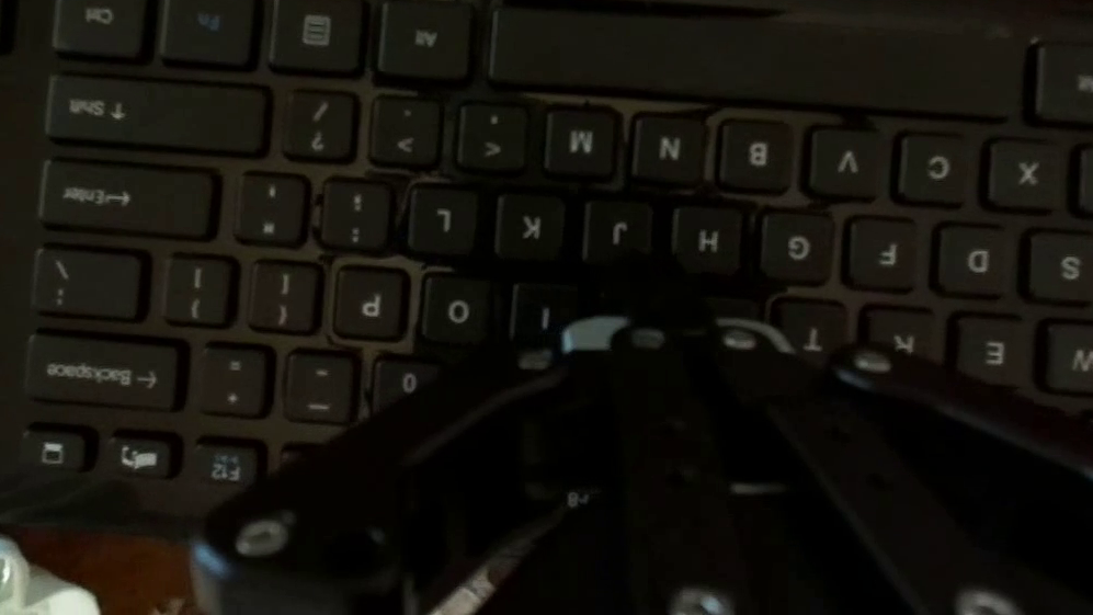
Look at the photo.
The physical width of the long space bar comes out to 18 millimetres.
The estimated length of the long space bar is 114 millimetres.
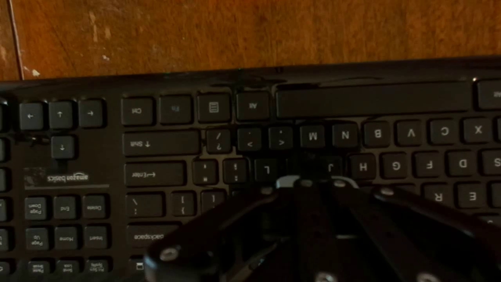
The physical width of the spacebar at column 416, row 98 comes out to 17 millimetres.
The estimated length of the spacebar at column 416, row 98 is 112 millimetres.
